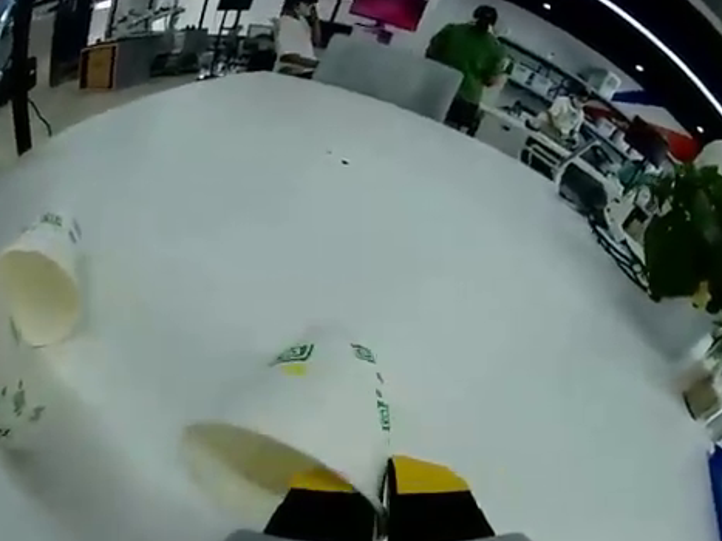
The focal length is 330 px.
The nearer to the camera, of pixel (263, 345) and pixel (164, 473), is pixel (164, 473).
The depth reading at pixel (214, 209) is 27.4cm.
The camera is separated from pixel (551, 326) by 28.6cm.
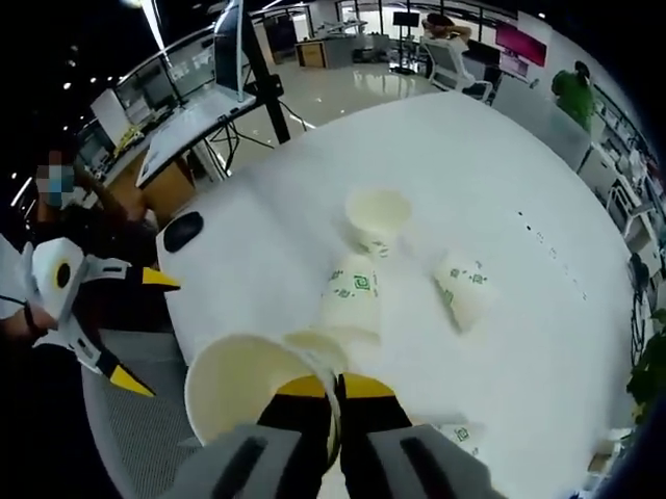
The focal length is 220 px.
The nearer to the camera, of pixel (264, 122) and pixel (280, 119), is pixel (280, 119).
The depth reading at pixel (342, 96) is 212.6cm.
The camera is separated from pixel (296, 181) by 37.8cm.
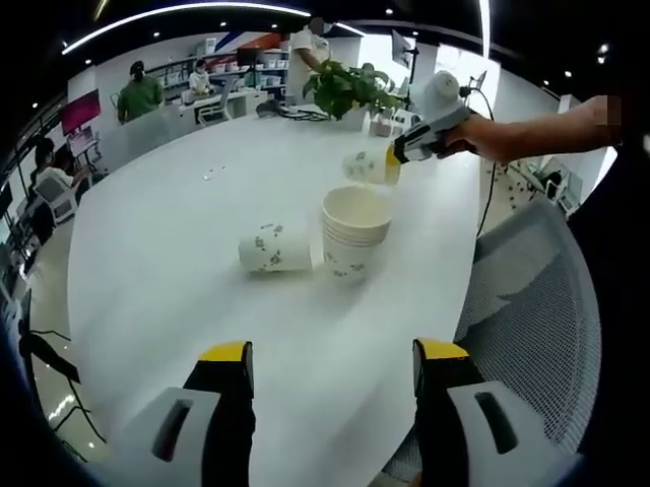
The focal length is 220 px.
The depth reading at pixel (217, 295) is 23.8cm.
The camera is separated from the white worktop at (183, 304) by 22.0cm.
